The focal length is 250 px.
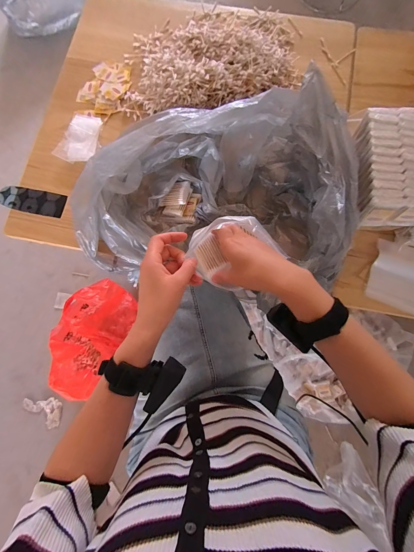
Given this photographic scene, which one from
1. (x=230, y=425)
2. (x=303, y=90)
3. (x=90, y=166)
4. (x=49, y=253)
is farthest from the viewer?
(x=49, y=253)

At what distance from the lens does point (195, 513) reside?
0.236 metres

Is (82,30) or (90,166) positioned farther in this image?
(82,30)

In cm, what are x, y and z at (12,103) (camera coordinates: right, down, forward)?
(-89.7, -79.6, 117.2)

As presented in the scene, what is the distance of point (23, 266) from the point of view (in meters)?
1.106

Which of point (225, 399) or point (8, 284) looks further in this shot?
point (8, 284)

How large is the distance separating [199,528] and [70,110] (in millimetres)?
844

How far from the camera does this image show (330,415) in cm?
87.1

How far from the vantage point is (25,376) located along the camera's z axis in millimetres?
1034

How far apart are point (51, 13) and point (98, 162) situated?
1234 millimetres

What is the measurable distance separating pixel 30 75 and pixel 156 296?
146.9cm

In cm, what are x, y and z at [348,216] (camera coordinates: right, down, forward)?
(25.1, -10.5, 45.2)

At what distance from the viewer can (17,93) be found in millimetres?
1169

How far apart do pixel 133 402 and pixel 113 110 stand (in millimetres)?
678

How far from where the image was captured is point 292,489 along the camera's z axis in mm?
249

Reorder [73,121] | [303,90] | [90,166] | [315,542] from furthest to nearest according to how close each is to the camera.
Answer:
[73,121] → [90,166] → [303,90] → [315,542]

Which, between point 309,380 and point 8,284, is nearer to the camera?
point 309,380

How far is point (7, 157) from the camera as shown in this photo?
1.190 m

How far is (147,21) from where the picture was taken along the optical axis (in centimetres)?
70.9

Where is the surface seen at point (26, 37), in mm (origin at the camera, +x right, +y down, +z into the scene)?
(-857, -1128, 1207)

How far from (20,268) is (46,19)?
3.714 feet

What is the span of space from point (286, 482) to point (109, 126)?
769mm

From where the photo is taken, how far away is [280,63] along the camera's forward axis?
0.623 m
